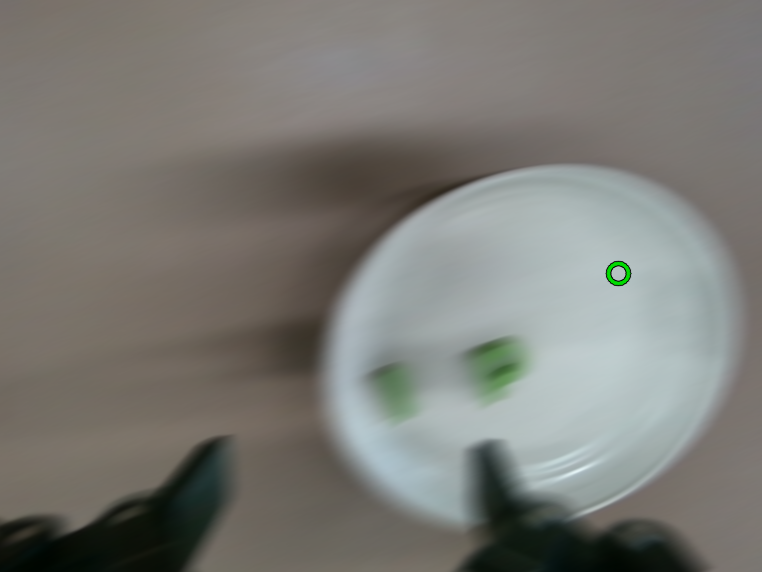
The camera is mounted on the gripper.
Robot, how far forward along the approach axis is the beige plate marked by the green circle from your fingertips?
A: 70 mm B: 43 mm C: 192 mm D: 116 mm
A
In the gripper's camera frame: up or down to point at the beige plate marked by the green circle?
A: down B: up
B
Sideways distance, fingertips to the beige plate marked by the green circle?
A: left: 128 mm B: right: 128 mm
B
